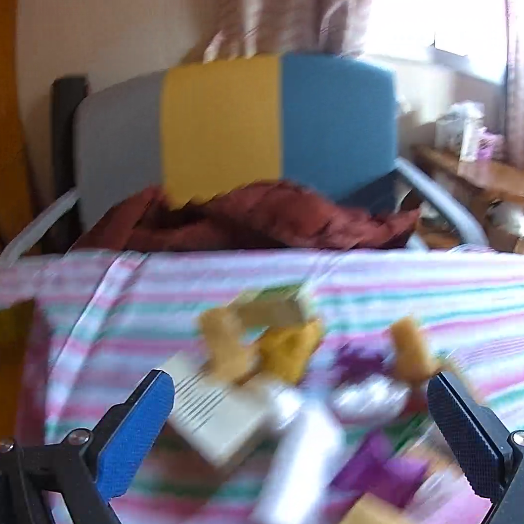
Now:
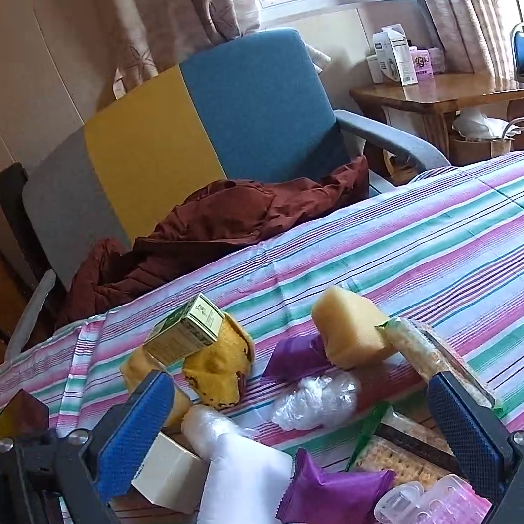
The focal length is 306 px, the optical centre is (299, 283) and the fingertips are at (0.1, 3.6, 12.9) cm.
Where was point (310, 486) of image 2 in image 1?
[370, 463]
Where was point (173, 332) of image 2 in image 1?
[274, 305]
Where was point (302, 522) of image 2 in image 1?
[361, 491]
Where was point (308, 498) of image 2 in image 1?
[367, 472]
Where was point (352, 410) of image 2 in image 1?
[398, 413]
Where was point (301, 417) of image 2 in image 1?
[358, 409]
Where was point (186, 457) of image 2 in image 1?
[256, 422]
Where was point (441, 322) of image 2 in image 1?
[466, 370]
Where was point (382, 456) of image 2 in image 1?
[423, 449]
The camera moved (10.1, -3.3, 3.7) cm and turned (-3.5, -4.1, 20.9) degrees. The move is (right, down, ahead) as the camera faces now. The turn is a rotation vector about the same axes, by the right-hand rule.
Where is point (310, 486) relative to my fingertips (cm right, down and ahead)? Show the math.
Same point in image 1: (370, 463)
Lens distortion: too large to triangulate
Estimated depth ≈ 15.1 cm
Right of the camera ≈ 0.6 cm
Down from the camera ≈ 12.0 cm
From the fingertips = (right, down, depth) − fingertips = (0.6, 12.0, 15.1) − (0.1, 3.6, 12.9) = (0.5, 8.4, 2.2) cm
Would the fingertips close on that exact spot? no
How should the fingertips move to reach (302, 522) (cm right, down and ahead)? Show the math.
Same point in image 1: (361, 491)
Lens distortion: too large to triangulate
Estimated depth ≈ 14.8 cm
Right of the camera ≈ 0.2 cm
Down from the camera ≈ 15.0 cm
From the fingertips = (right, down, depth) − fingertips = (0.2, 15.0, 14.8) − (0.1, 3.6, 12.9) = (0.1, 11.4, 1.9) cm
Would the fingertips close on that exact spot? no
